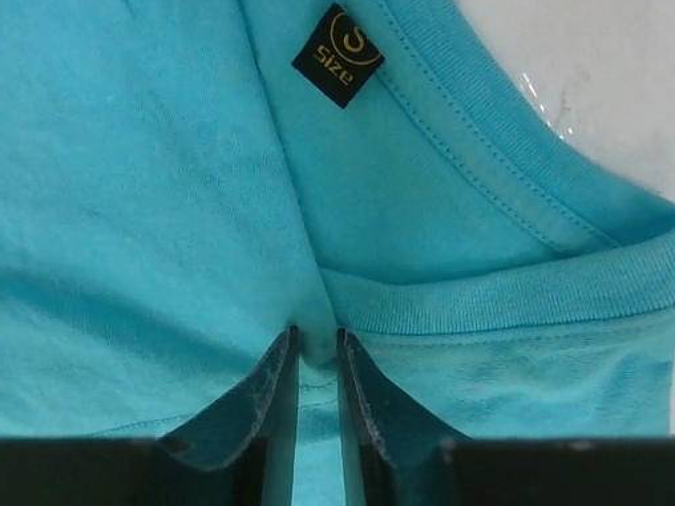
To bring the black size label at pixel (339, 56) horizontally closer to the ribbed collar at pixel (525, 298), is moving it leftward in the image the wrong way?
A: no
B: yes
B: yes
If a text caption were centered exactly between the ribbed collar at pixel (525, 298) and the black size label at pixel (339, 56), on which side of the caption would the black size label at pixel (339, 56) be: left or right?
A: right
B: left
B: left
